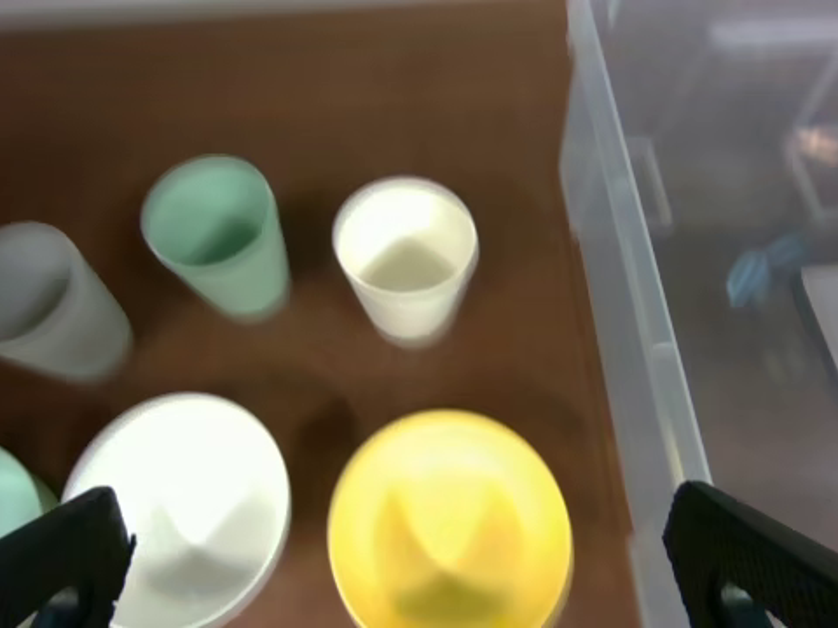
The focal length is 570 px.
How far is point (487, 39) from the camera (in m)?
0.50
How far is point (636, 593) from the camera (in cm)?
30.4
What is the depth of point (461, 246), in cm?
33.7
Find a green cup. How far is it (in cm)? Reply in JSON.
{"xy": [210, 210], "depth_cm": 36.7}
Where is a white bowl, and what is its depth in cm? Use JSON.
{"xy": [185, 454], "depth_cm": 33.0}
